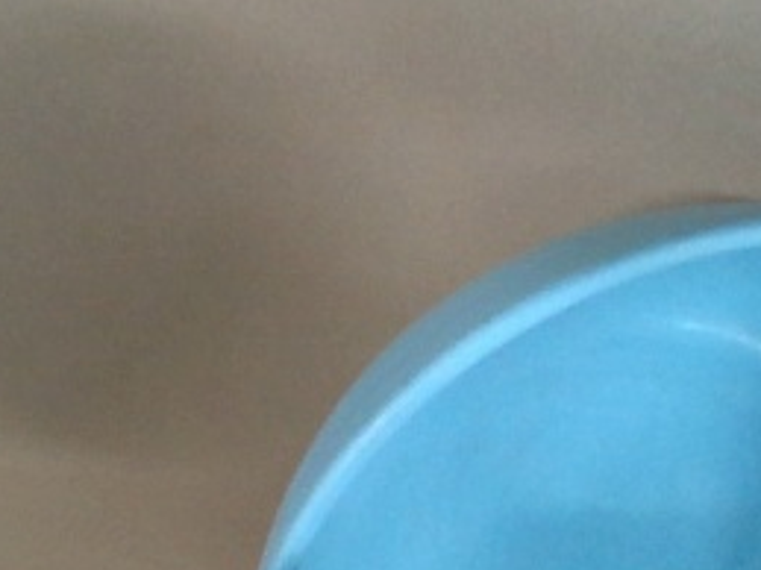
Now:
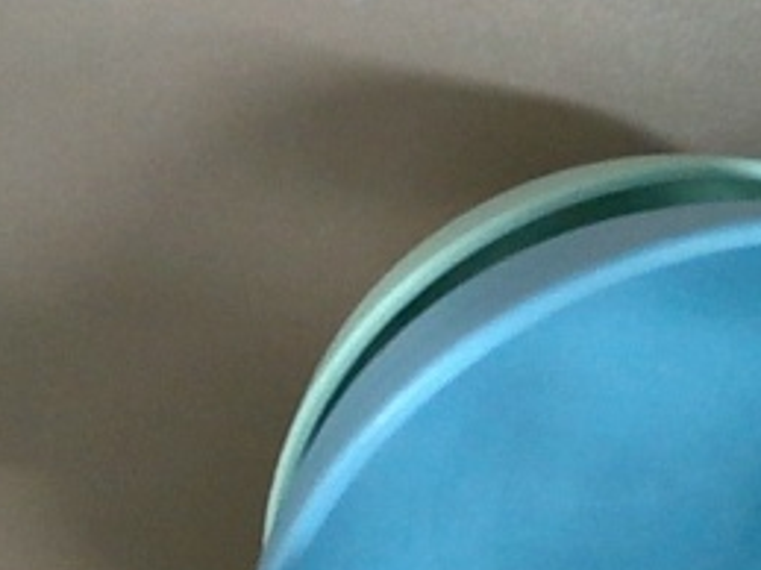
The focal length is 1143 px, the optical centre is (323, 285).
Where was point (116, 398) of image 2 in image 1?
hidden
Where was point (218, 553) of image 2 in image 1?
hidden
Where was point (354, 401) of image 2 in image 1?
moved
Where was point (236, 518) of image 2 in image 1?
hidden
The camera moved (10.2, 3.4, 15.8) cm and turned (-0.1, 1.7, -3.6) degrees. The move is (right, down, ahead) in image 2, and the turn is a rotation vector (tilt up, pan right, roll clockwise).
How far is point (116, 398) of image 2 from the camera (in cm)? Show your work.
In image 1: hidden, so can't triangulate
Depth ≈ 23.0 cm
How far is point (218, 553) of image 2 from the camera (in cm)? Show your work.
In image 1: hidden, so can't triangulate
Depth ≈ 24.3 cm
